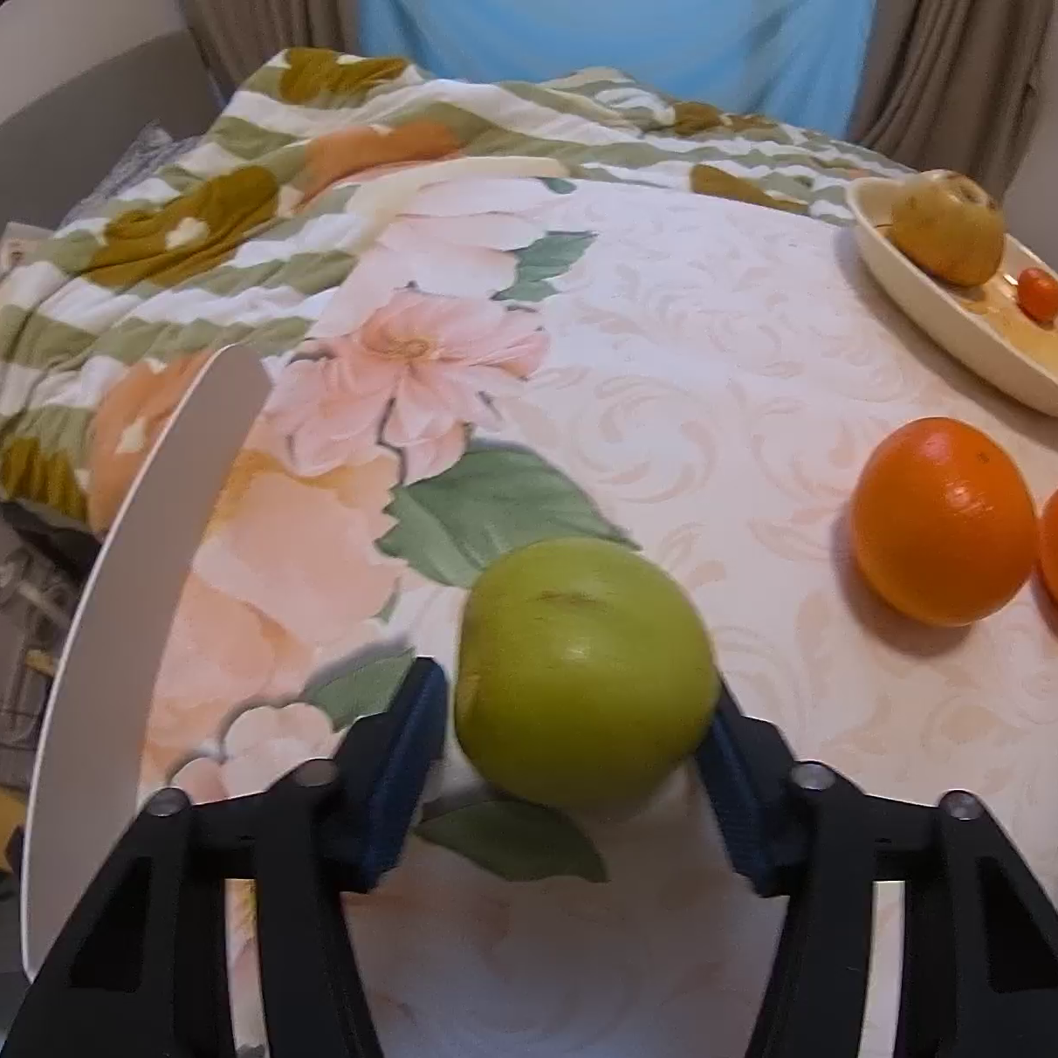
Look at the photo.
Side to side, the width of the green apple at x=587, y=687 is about 4.8cm.
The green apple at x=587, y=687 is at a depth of 8.4cm.
